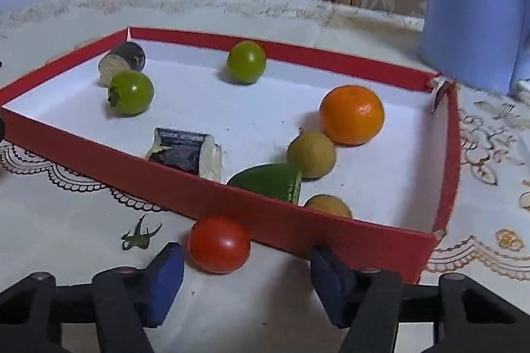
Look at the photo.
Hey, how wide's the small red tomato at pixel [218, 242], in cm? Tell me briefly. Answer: Just about 2.7 cm.
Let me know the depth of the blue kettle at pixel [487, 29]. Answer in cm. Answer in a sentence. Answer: It's 32.2 cm away.
